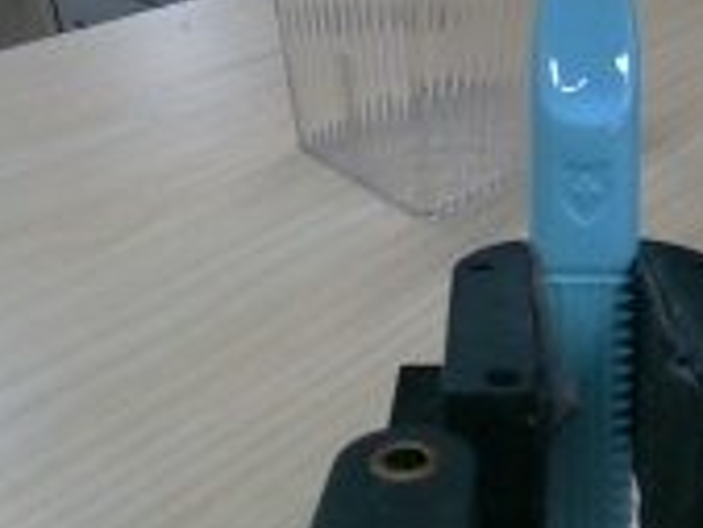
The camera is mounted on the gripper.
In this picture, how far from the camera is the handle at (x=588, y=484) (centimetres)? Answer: approx. 8.9 cm
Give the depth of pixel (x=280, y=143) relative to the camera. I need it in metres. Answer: approx. 0.374 m
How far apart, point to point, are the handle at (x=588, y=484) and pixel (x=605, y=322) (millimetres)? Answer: approx. 17 mm
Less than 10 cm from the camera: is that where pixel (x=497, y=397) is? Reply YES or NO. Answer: YES
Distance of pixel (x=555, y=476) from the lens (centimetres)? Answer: approx. 9.0 cm
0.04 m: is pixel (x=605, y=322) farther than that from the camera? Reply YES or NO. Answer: YES
